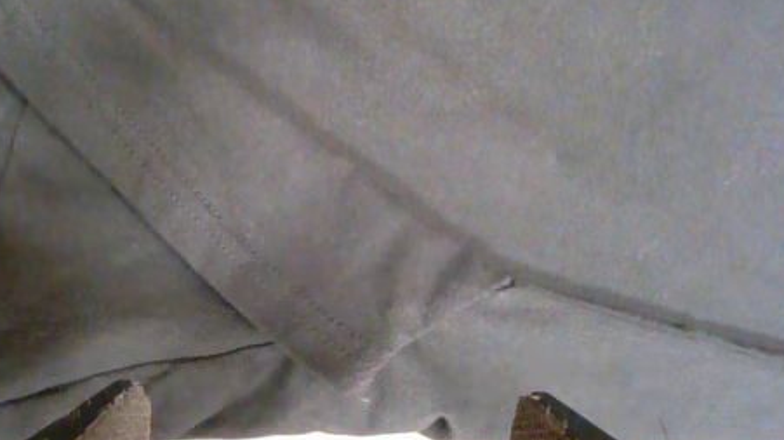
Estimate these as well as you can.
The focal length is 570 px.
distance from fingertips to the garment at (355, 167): 12 centimetres
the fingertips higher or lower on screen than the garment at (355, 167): lower
